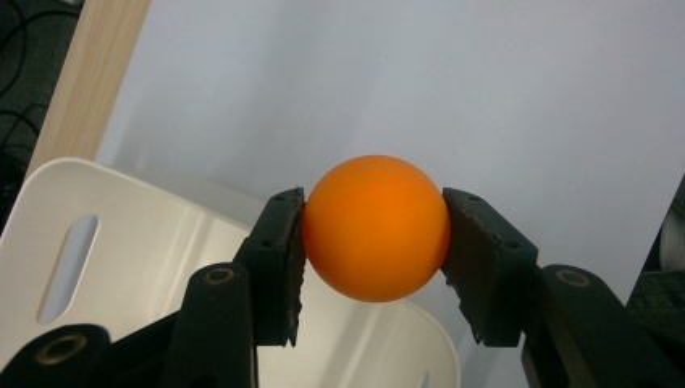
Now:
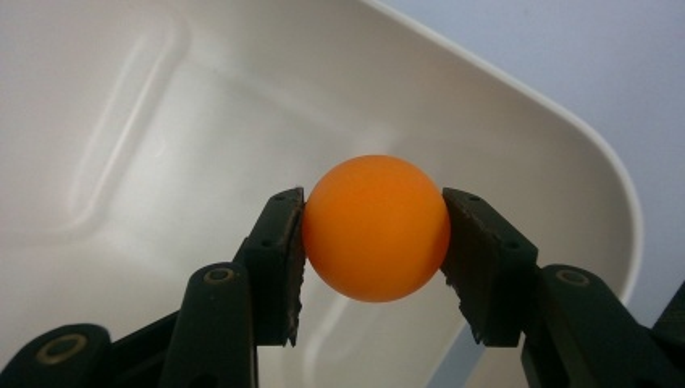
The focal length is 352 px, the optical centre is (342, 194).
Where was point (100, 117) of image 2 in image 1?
[168, 253]
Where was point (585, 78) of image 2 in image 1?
[506, 193]
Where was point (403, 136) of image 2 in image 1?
hidden
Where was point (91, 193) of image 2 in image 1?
[163, 306]
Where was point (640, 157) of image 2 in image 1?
[558, 247]
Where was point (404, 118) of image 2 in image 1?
hidden
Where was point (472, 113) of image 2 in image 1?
hidden
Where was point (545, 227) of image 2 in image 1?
hidden
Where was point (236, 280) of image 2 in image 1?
on the gripper
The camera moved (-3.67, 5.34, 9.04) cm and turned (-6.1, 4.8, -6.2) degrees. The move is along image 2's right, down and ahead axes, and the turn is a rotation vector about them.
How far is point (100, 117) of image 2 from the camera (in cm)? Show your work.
In image 1: (168, 253)
Lens distortion: small
Corrected for the turn = (168, 253) rotated by (6.1, -4.8, 6.2) degrees = (128, 196)
Parallax in y = 196 − 117 = 79 px
Pixels from centre = 196 − 194 = 2 px
Depth = (focal length × move down − pixels from centre × move ahead) ÷ parallax = (352 × 5.34 − 2 × 9.04) ÷ 79 = (1879.68 − 18.08) ÷ 79 = 1861.6 ÷ 79 = 23.6 cm
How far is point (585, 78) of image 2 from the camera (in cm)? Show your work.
In image 1: (506, 193)
Lens distortion: small
Corrected for the turn = (506, 193) rotated by (6.1, -4.8, 6.2) degrees = (473, 172)
Parallax in x = 473 − 585 = -112 px
Pixels from centre = 473 − 342 = 131 px
Depth = (focal length × move right − pixels from centre × move ahead) ÷ parallax = (352 × (-3.67) − 131 × 9.04) ÷ (-112) = (-1291.84 − 1184.24) ÷ (-112) = -2476.08 ÷ (-112) = 22.1 cm
